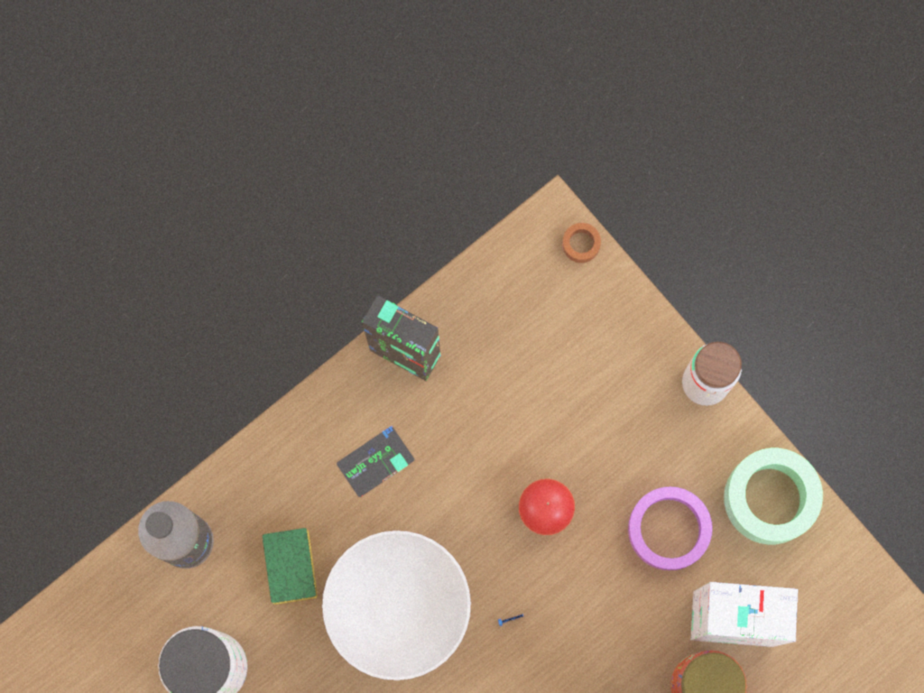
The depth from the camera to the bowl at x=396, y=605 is 2.35 m.
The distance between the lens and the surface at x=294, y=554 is 2.33 m.
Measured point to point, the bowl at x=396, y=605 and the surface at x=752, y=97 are 1.49 m apart.
